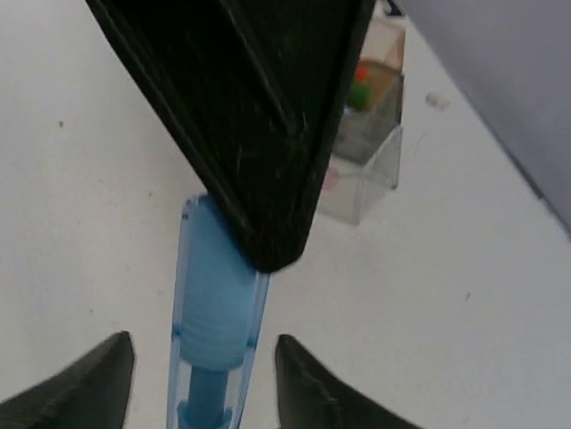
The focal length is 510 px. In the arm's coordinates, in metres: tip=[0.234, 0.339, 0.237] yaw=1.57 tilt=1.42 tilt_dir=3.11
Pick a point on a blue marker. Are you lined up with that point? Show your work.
Blue marker: at (219, 289)
Spot straight below the gripper: (203, 346)
Offset right in the picture ≈ -0.001 m
Offset up in the picture ≈ 0.007 m
Picture right, in the arm's axes = (cos(yaw), sin(yaw)) = (cos(1.57), sin(1.57)) = (0.001, 1.000)
Picture up, in the arm's axes = (-sin(yaw), cos(yaw)) = (-1.000, 0.001)
Move = offset right * picture right + offset up * picture up = -0.001 * (0.001, 1.000) + 0.007 * (-1.000, 0.001) = (-0.007, -0.001) m
Goal = tip + move = (0.234, 0.339) + (-0.007, -0.001) = (0.227, 0.338) m
Distance to move = sqrt((-0.007)^2 + (-0.001)^2) = 0.007 m
Lined up (within 0.02 m)? 0.007 < 0.02, so yes
